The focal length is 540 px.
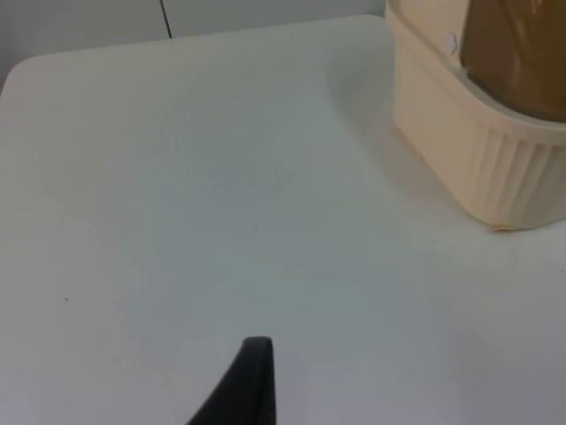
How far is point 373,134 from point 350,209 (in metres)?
0.11

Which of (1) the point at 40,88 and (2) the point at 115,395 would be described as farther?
(1) the point at 40,88

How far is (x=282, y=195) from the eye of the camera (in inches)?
21.01

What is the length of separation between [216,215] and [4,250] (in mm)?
198

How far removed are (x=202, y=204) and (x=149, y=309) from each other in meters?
0.12

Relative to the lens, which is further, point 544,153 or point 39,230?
point 39,230

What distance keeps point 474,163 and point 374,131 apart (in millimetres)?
150

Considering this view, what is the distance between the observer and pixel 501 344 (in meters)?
0.41

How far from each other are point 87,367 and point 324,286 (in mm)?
199

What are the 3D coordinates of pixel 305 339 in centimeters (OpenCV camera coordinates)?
(1.5, 9.2, 42.8)

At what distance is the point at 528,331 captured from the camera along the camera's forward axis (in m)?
0.42

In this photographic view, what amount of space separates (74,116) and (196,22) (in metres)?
0.21

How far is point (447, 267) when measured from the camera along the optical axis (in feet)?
1.52

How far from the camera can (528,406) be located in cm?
38.3

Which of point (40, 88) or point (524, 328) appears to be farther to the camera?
point (40, 88)

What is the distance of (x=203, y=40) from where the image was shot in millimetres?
731

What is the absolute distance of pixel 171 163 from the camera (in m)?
0.58

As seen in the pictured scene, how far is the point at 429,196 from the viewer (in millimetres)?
520

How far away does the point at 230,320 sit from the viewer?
44.4 cm

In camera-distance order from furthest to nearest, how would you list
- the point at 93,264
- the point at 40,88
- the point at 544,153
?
the point at 40,88, the point at 93,264, the point at 544,153

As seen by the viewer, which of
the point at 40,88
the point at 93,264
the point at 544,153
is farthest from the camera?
the point at 40,88

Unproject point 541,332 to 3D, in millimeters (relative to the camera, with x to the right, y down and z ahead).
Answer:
(196, 84, 420)

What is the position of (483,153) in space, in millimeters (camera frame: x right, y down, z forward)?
(159, -56, 441)
